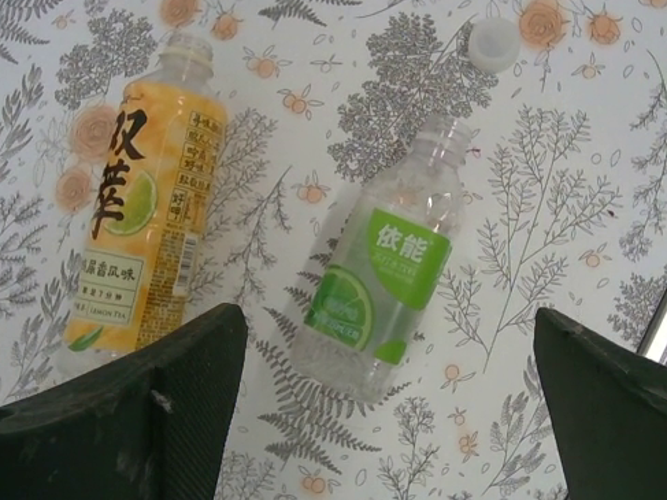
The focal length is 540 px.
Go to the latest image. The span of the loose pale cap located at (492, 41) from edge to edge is 3.2 centimeters.
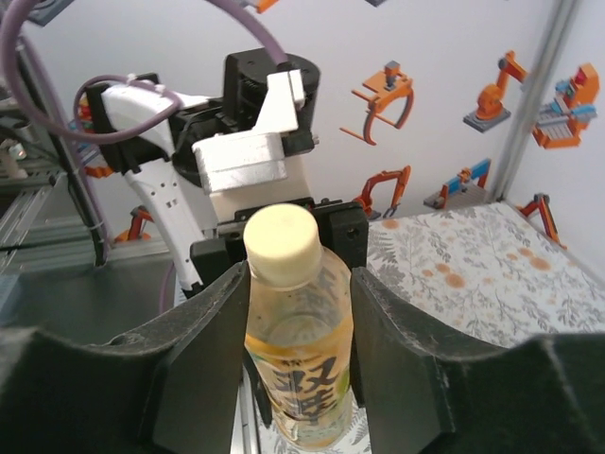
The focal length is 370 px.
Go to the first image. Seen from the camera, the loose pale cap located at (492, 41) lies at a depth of 34.4 centimeters.
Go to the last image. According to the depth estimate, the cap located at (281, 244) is 14.1 centimeters from the camera.
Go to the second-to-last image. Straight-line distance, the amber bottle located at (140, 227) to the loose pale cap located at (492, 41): 24.3 centimeters.
